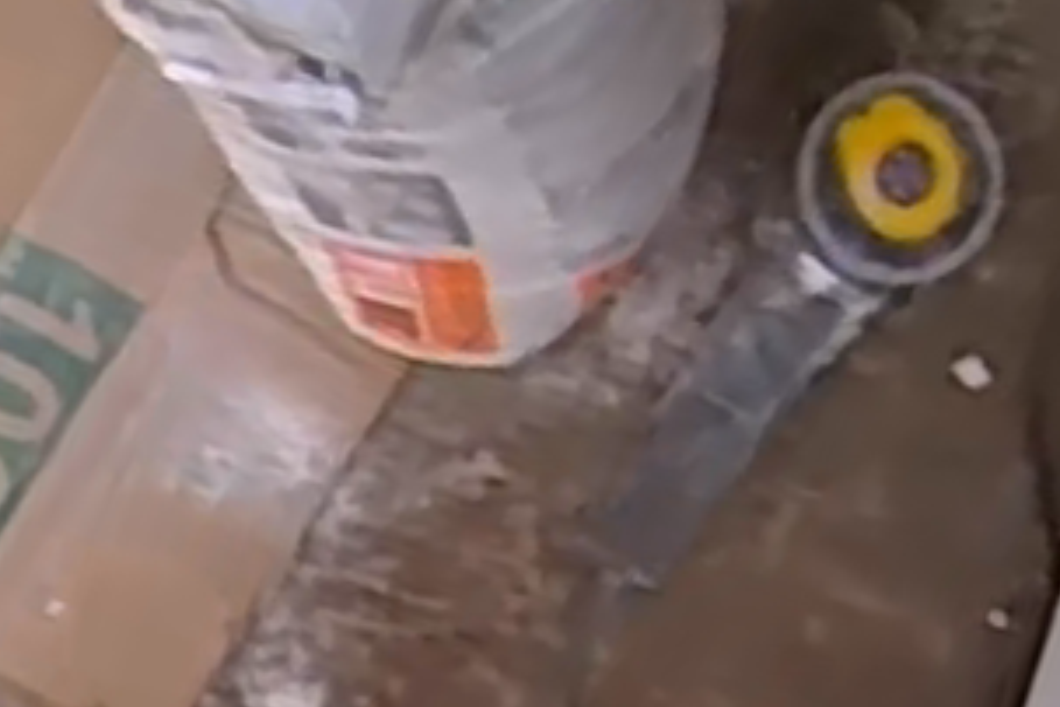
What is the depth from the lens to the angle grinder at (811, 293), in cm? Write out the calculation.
Edges: (985, 116), (594, 523)
Physical size across the view ≈ 28.6 cm
Size in pixels = √((985 - 594)² + (523 - 116)²) = 564 px
Focal length ≈ 2370 px
Depth = focal length · physical size / size in pixels = 2370 · 28.6 / 564 = 120.2 cm
